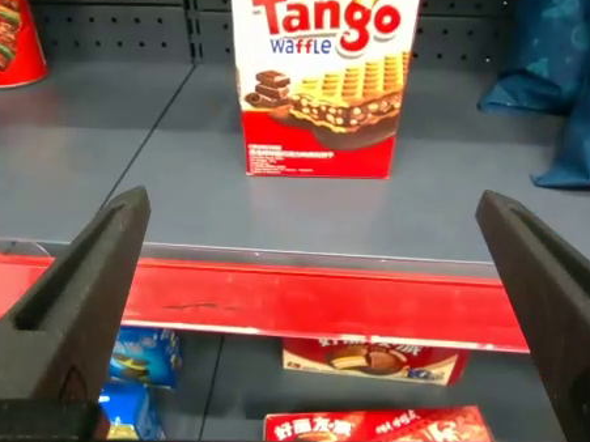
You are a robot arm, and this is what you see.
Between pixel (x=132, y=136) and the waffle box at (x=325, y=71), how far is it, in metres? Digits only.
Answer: 0.176
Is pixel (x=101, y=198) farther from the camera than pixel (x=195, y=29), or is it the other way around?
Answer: pixel (x=195, y=29)
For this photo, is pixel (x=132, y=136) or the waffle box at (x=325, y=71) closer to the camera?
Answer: waffle box at (x=325, y=71)
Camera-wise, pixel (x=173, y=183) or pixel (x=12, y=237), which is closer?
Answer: pixel (x=12, y=237)
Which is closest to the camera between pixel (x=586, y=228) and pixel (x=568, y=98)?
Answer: pixel (x=586, y=228)
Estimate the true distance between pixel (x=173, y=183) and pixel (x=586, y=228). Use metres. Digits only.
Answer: 0.272
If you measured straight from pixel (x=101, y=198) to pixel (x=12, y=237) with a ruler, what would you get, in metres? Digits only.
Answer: 0.057
